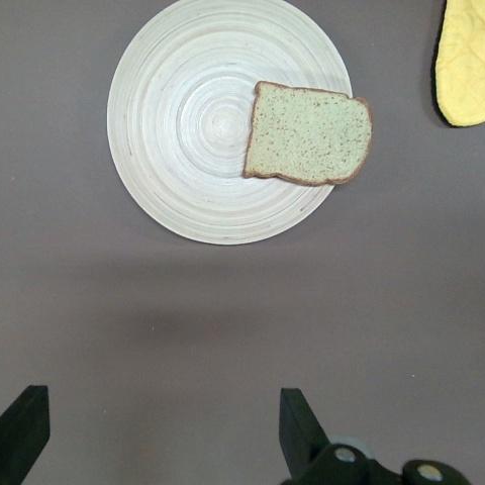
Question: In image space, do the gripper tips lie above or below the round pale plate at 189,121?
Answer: below

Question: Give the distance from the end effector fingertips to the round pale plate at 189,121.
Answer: 40.6 centimeters

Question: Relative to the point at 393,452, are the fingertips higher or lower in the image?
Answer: higher

